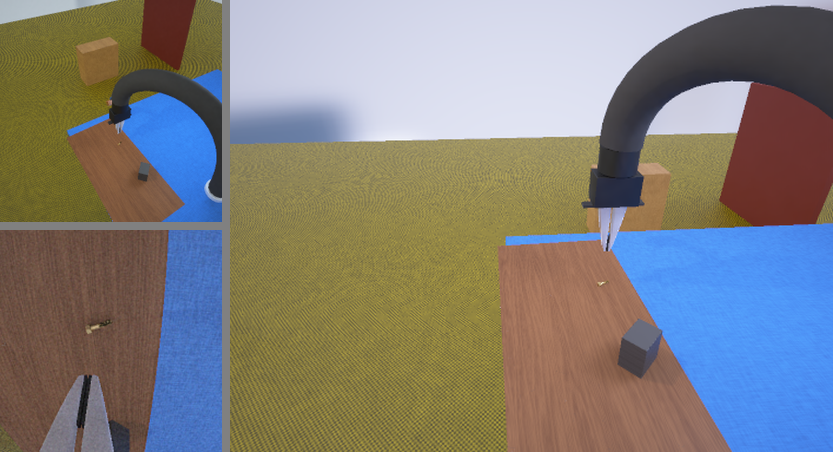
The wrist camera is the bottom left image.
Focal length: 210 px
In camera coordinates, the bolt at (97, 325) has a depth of 0.197 m.
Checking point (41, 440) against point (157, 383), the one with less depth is point (157, 383).
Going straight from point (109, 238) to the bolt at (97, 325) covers 0.081 m.
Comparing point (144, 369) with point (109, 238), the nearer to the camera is point (109, 238).
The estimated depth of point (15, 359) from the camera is 0.236 m.
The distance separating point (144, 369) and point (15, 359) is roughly 0.155 m.
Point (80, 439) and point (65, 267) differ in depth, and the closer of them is point (65, 267).
